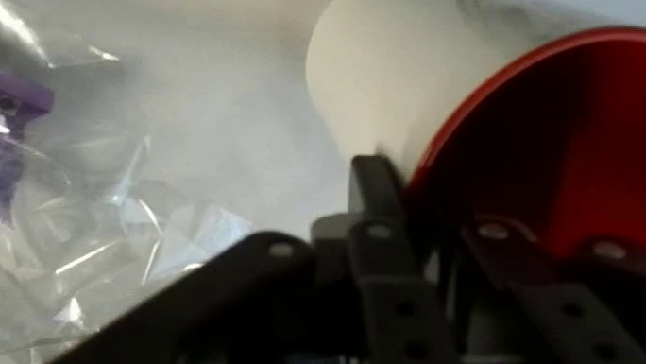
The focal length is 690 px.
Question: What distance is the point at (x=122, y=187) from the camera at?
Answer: 26.9 cm

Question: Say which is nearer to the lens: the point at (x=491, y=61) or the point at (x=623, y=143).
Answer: the point at (x=491, y=61)

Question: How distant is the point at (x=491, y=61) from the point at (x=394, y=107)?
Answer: 2.8 cm

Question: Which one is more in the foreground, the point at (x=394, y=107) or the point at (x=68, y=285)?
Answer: the point at (x=394, y=107)

